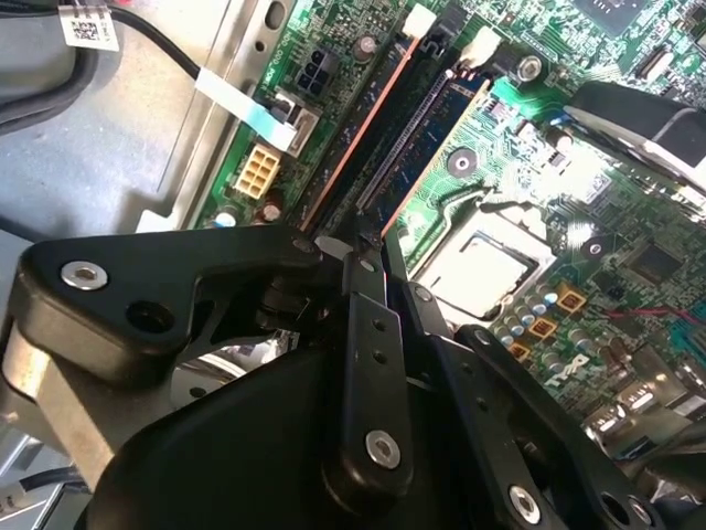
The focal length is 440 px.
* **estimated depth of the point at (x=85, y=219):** 199 millimetres
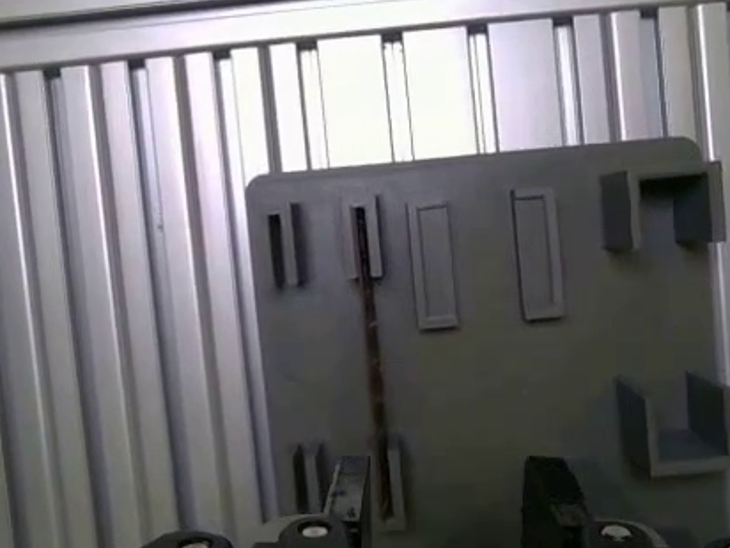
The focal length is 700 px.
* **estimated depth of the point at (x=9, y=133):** 329 millimetres
